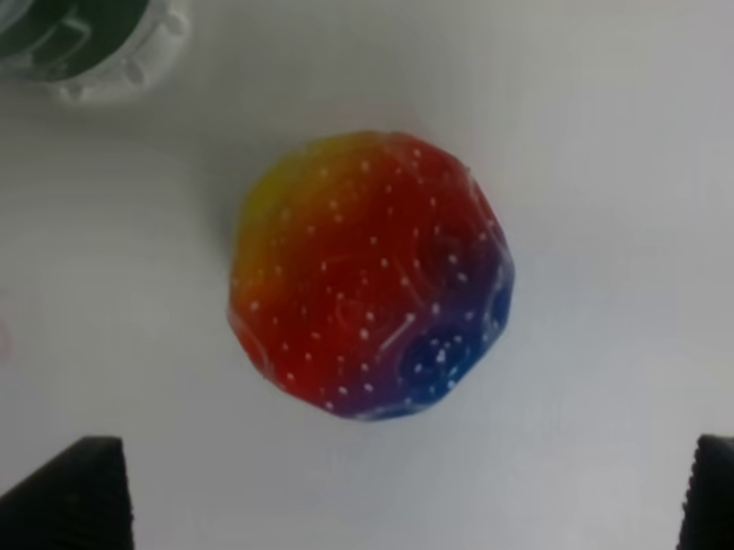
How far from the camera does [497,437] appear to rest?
0.234m

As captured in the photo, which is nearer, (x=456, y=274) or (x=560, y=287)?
(x=456, y=274)

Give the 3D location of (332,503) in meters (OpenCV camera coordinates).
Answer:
(-0.010, 0.067, 0.236)

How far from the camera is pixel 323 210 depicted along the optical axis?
165 millimetres

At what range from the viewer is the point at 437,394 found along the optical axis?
0.177m

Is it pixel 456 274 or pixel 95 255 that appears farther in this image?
pixel 95 255

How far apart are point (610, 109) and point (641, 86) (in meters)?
0.010

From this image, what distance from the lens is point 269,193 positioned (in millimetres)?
176

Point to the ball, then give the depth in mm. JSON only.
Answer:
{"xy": [371, 275], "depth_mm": 161}

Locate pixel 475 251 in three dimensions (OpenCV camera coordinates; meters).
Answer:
(0.023, -0.005, 0.170)

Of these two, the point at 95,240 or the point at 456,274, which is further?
the point at 95,240

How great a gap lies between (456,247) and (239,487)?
0.110m

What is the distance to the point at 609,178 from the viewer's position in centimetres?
22.7

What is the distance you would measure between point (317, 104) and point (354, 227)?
0.235 ft

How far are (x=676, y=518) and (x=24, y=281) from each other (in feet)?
0.650

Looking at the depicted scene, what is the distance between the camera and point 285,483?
0.770 feet

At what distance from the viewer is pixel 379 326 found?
16.2 centimetres

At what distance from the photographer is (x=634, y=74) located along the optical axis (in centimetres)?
22.5
